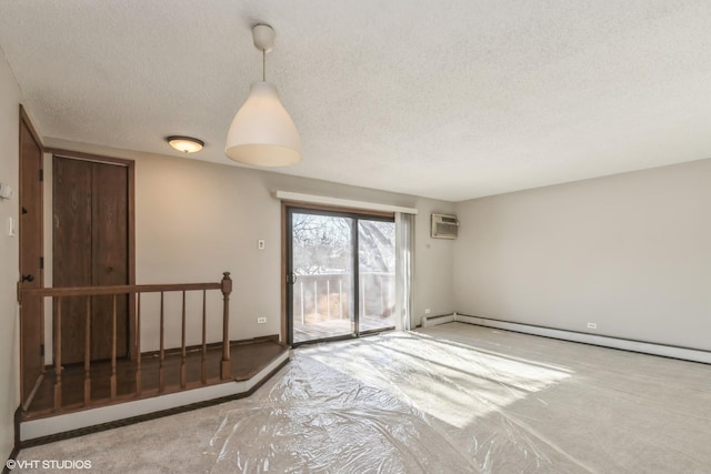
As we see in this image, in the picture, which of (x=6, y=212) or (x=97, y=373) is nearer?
(x=6, y=212)

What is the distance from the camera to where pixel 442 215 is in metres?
6.29

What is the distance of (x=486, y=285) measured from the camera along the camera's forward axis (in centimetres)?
605

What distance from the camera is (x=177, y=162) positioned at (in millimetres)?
3826

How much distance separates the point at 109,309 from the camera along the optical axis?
3469 mm

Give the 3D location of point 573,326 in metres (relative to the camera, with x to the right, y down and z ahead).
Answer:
(3.23, 1.33, 4.90)

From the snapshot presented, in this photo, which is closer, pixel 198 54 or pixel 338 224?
pixel 198 54

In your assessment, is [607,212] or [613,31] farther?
[607,212]

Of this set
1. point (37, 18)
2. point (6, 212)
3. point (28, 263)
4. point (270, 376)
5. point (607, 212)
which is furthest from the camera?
point (607, 212)

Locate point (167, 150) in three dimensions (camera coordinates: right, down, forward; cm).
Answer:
(-205, -94, 360)

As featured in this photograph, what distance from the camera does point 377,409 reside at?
2719 millimetres

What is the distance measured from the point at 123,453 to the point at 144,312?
179 centimetres

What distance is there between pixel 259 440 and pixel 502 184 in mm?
4681

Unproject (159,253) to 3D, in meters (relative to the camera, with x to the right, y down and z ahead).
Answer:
(-2.18, 0.19, 3.69)

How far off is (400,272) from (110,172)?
13.8 ft

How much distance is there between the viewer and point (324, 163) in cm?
404

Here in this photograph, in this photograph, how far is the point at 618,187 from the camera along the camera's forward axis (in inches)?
177

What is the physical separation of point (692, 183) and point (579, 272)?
1646mm

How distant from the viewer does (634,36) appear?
5.71ft

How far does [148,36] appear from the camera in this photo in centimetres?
175

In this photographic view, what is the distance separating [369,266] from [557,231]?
2960 millimetres

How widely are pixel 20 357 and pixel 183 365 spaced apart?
105 centimetres

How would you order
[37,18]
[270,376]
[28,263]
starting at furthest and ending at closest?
[270,376]
[28,263]
[37,18]
